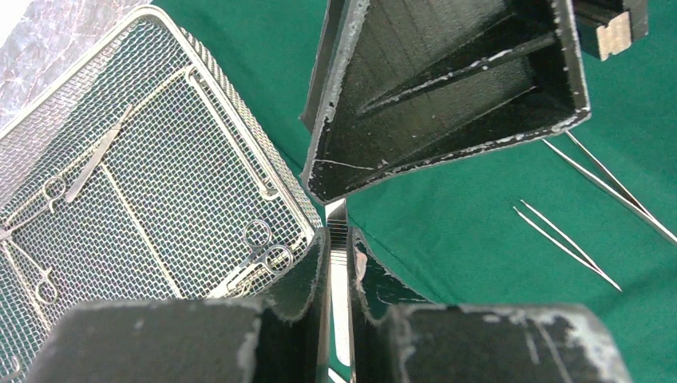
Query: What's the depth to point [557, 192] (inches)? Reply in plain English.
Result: The range from the camera to point [557, 192] is 10.8in.
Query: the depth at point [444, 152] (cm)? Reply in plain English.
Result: Measured from the camera, point [444, 152] is 9.8cm away.
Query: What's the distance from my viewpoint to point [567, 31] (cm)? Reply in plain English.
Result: In this image, the depth of point [567, 31] is roughly 6.9cm.
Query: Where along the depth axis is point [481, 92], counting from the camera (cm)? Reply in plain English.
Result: The camera sees point [481, 92] at a depth of 9.1cm.
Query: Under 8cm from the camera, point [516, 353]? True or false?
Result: true
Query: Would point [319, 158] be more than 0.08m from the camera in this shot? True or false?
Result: true
